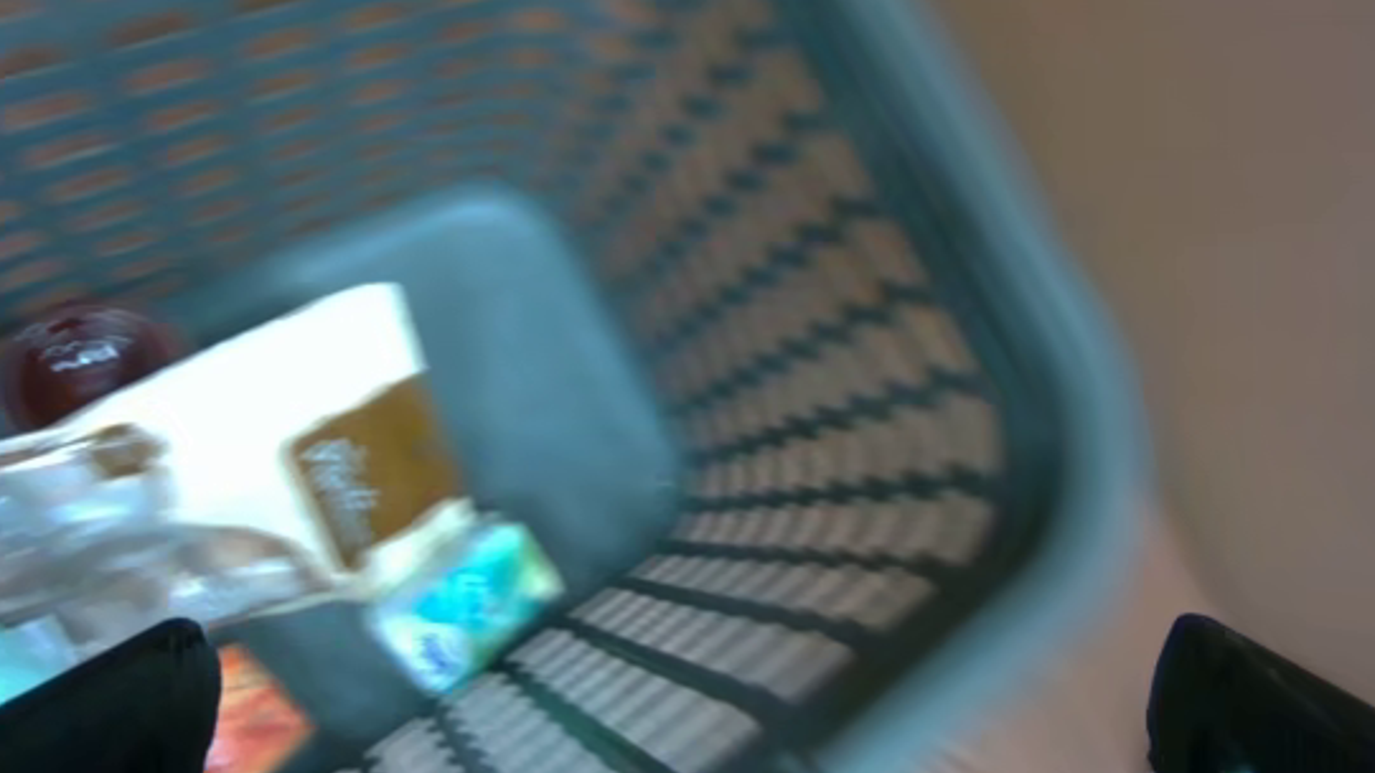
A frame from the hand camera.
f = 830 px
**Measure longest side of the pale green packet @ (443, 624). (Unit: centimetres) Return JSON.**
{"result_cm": 7.9}

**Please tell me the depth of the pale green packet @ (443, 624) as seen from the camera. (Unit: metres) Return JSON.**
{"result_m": 0.371}

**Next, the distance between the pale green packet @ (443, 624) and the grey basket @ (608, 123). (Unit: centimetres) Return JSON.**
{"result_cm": 24.0}

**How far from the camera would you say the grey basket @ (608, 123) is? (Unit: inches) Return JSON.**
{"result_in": 14.9}

